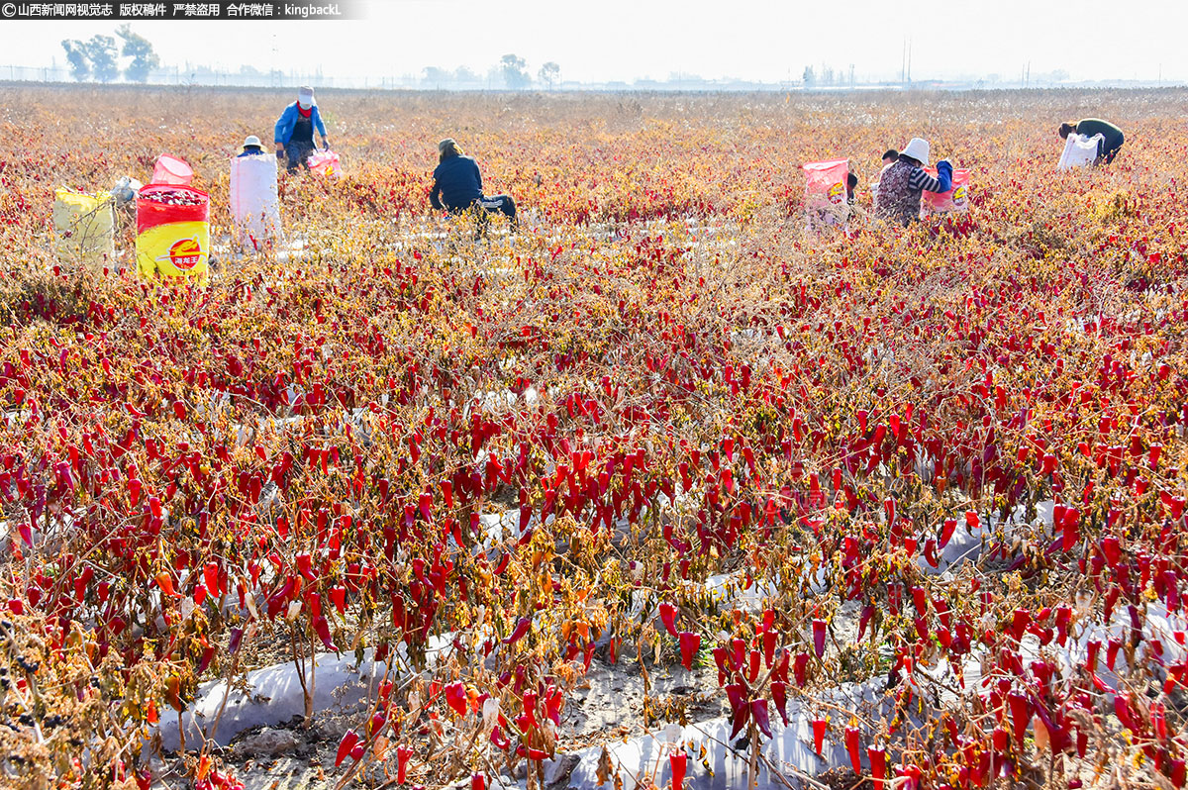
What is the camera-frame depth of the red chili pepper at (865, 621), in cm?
215.8
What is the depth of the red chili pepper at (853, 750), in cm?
165.1
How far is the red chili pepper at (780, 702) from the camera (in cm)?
173.5
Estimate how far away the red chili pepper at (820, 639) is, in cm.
196.6
